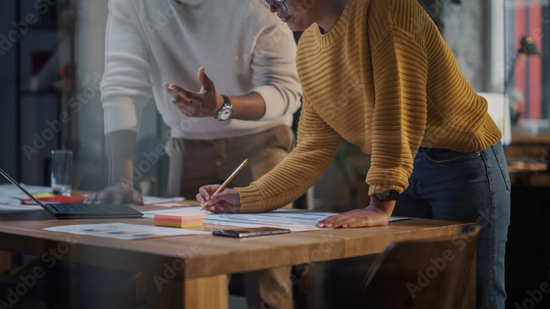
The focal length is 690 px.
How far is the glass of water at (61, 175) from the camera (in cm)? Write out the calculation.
Endpoints: (62, 149), (60, 195)
Real size ≈ 14.4 cm
Size in the image = sqrt((62 - 60)^2 + (195 - 149)^2) = 46 px
Depth = focal length * real size / size in the image = 690 * 14.4 / 46 = 216.0 cm
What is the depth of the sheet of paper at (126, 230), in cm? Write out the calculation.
Endpoints: (43, 229), (208, 232)
Real size ≈ 31.1 cm
Size in the image = sqrt((208 - 43)^2 + (232 - 229)^2) = 165 px
Depth = focal length * real size / size in the image = 690 * 31.1 / 165 = 130.1 cm
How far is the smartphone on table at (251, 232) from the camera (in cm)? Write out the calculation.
Endpoints: (212, 234), (288, 229)
Real size ≈ 14.0 cm
Size in the image = sqrt((288 - 212)^2 + (234 - 229)^2) = 76 px
Depth = focal length * real size / size in the image = 690 * 14.0 / 76 = 127.1 cm
